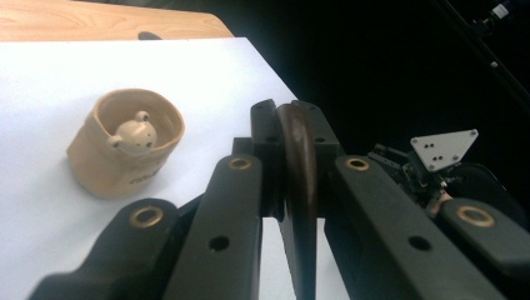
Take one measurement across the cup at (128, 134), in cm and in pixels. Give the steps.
True span ≈ 10.5 cm
Endpoints: (90, 192), (155, 94)
Span in the image = √((155 − 90)² + (192 − 94)²) = 118 px
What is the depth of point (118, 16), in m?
0.44
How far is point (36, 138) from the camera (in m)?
0.25
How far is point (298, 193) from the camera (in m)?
0.08
